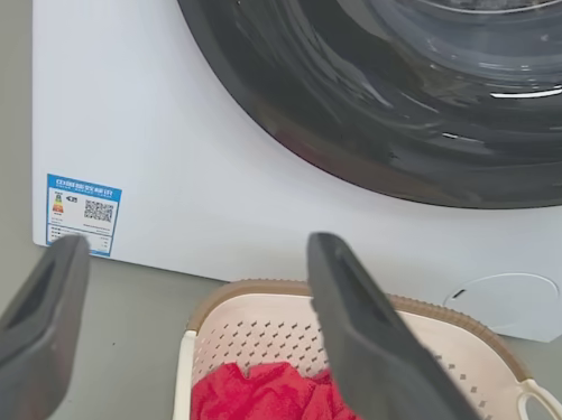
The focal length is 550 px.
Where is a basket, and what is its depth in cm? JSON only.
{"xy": [256, 322], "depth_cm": 45.7}
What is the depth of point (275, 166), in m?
0.449
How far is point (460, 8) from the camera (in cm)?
36.8
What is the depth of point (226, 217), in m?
0.504
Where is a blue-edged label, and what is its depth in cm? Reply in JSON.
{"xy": [81, 212], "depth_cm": 52.0}
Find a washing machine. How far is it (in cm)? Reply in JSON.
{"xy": [464, 21], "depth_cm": 37.1}
